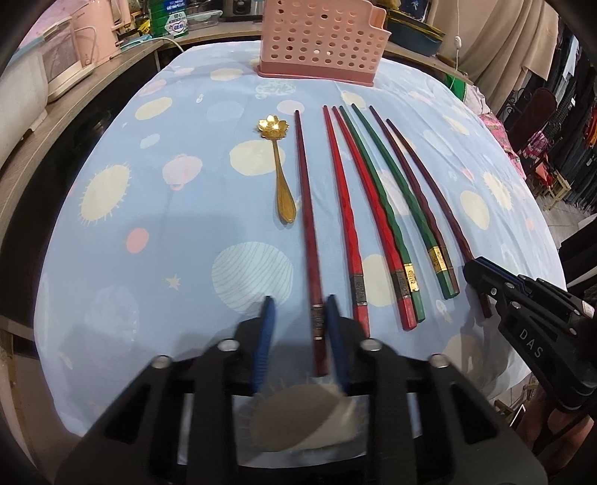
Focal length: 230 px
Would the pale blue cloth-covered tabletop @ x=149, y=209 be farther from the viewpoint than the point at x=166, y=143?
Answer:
No.
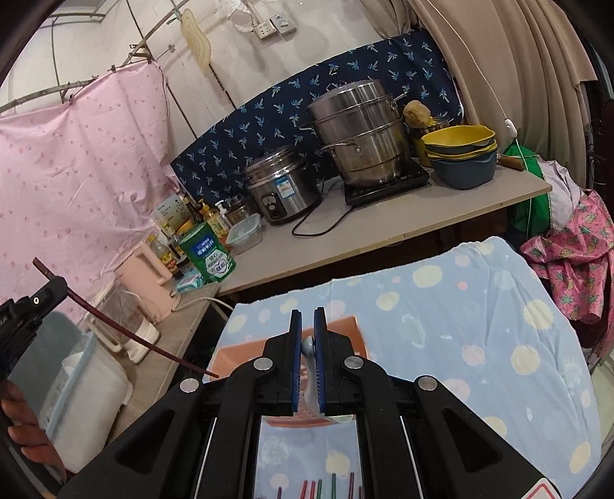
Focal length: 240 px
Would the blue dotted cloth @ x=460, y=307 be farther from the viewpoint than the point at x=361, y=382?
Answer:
Yes.
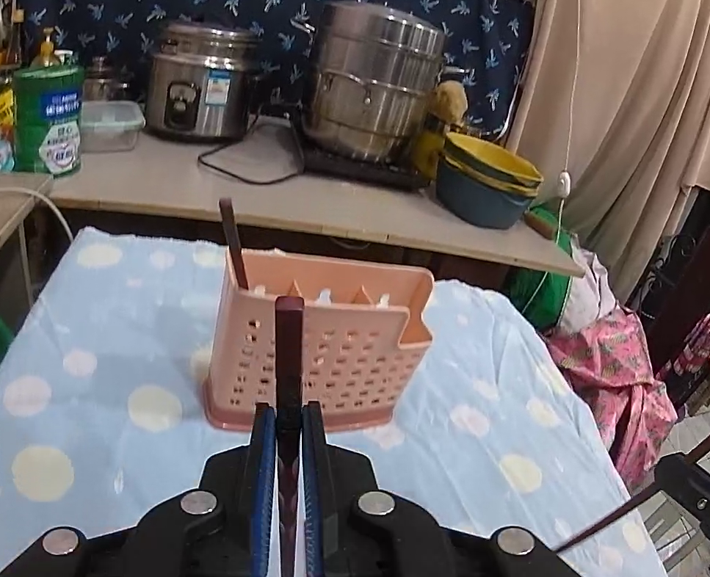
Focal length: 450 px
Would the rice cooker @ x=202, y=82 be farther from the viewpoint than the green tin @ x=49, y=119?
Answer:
Yes.
